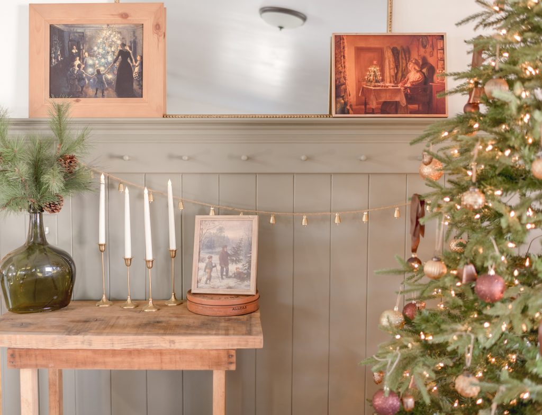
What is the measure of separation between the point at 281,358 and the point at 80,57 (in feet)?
4.35

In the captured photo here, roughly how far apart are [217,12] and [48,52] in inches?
24.5

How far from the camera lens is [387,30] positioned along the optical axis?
1.58m

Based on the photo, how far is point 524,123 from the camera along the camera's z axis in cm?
97

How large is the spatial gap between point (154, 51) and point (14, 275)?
0.89m

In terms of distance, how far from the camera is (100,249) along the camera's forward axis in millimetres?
1509

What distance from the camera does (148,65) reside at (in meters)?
1.55

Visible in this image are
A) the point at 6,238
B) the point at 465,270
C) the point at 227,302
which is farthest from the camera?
the point at 6,238

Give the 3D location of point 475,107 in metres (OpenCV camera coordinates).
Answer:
(0.52, -0.26, 1.10)

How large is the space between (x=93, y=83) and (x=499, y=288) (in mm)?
1436

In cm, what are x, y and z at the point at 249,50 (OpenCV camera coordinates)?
(-8, -57, 156)

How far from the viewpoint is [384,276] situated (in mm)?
1610

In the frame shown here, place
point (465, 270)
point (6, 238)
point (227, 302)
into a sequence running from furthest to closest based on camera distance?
point (6, 238)
point (227, 302)
point (465, 270)

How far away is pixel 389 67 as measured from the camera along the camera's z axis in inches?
61.2

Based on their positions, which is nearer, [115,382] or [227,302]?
[227,302]

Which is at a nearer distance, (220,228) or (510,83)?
(510,83)

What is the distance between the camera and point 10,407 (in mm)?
1625

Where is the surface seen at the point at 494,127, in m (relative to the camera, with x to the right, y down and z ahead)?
(0.55, -0.20, 1.05)

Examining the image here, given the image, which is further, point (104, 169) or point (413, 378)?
point (104, 169)

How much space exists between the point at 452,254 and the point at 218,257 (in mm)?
739

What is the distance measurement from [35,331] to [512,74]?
1.43 metres

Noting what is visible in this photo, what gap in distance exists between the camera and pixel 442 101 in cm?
155

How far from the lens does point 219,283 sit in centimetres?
145
